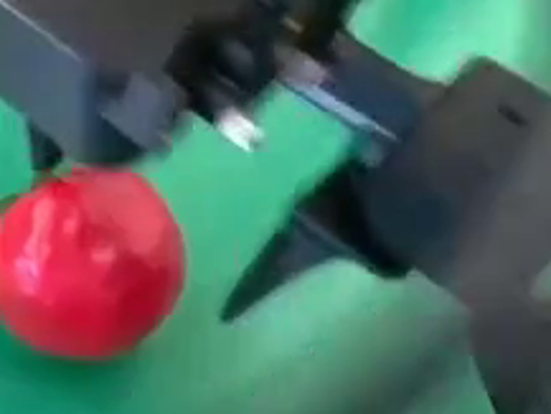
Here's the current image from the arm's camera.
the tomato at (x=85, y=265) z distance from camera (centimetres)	25.3
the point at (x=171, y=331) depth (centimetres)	31.4
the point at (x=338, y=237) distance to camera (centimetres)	19.6
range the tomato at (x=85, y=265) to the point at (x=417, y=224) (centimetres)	11.5
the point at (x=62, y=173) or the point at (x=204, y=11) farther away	point at (x=62, y=173)
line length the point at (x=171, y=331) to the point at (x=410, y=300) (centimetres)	10.3
